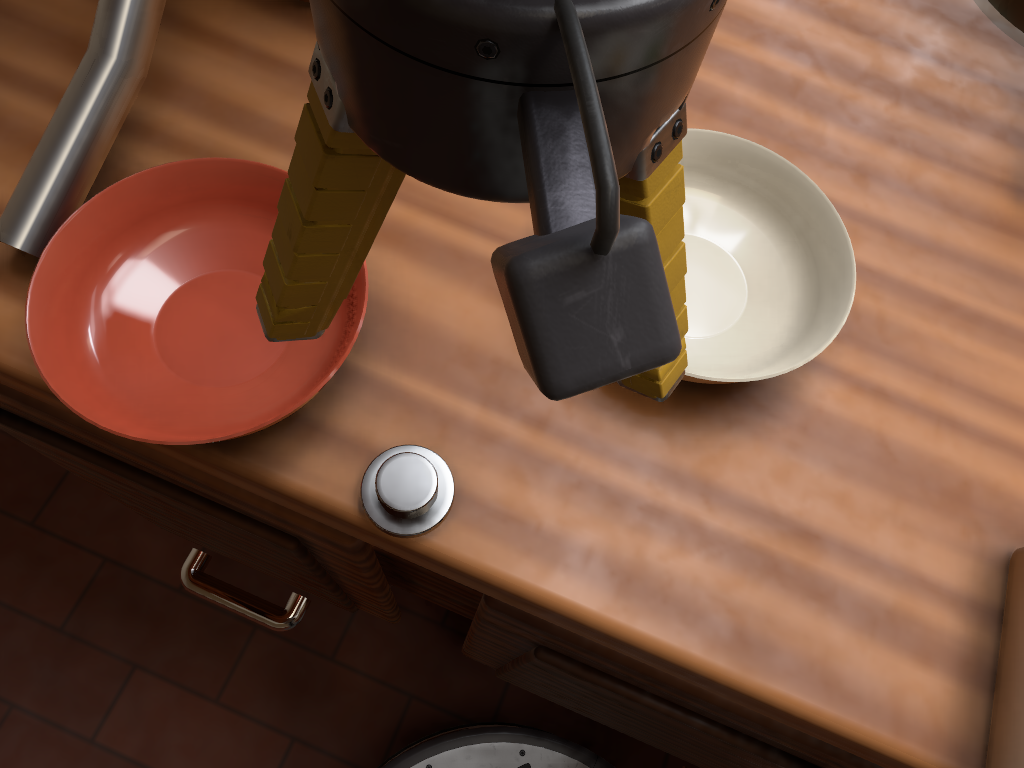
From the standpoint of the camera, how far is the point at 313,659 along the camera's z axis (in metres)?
1.29

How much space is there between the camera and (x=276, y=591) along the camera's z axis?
1.33 meters

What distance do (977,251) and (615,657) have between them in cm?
41.4

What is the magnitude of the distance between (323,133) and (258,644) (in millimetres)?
1297

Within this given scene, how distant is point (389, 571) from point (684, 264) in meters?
1.02

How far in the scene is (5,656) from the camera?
1.25 meters

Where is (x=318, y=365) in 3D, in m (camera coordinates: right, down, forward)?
(-0.119, -0.011, 0.458)

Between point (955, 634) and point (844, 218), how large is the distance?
11.78 inches

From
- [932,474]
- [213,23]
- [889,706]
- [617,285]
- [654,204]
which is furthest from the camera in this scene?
[213,23]

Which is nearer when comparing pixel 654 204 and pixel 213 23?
pixel 654 204

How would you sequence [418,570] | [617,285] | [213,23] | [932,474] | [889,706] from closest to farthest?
1. [617,285]
2. [889,706]
3. [932,474]
4. [213,23]
5. [418,570]

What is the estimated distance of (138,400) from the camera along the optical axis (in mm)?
440

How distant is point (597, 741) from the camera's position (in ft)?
4.20

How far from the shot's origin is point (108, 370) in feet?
1.46

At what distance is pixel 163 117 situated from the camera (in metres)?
0.54

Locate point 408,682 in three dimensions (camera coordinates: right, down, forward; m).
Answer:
(-0.180, 0.520, 1.292)

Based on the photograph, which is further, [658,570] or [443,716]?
[443,716]

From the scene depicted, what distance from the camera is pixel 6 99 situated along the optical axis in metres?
0.54

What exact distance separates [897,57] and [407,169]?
63.6 centimetres

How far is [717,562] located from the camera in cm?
44.9

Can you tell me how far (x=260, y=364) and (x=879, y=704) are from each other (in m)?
0.42

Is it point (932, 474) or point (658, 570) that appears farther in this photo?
point (932, 474)

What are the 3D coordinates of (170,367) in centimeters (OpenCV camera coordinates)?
(-21.2, -1.0, 45.9)
